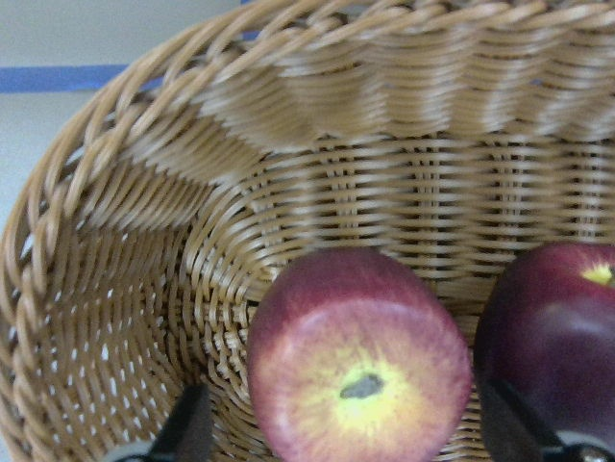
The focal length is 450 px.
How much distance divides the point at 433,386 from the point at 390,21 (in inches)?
4.07

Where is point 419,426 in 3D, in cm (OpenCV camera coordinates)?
(3.3, 5.9, 13.5)

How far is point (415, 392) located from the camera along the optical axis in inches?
5.22

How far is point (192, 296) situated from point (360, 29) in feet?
0.436

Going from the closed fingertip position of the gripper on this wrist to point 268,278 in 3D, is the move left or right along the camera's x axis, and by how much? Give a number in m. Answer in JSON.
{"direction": "left", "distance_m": 0.029}

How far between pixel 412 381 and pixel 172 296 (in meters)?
0.110

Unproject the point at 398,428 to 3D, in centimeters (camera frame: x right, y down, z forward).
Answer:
(2.7, 5.9, 13.4)

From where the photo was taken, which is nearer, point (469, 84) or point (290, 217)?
point (469, 84)

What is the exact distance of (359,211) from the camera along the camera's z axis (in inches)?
7.42

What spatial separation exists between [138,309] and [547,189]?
0.178 meters

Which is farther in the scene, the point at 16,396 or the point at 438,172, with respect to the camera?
the point at 438,172

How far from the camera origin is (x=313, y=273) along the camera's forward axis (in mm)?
146

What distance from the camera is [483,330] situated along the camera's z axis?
0.165 m

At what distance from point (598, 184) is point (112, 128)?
18.8 centimetres

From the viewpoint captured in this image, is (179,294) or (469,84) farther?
(179,294)

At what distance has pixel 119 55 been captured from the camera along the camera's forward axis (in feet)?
0.579

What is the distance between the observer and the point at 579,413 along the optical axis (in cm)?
13.8

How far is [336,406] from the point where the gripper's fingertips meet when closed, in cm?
3.0

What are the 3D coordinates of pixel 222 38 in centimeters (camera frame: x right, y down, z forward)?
(-2.3, -5.1, 11.8)

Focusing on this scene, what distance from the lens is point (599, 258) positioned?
156mm

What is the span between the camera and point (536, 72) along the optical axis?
0.468ft

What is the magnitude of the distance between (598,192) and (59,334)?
0.706 ft

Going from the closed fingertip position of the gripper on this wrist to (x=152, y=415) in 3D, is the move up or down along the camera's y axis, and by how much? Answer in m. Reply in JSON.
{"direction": "down", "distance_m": 0.021}

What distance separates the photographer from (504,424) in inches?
5.02

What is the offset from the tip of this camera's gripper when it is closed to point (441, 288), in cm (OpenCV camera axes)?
(4.6, -3.3, 3.6)
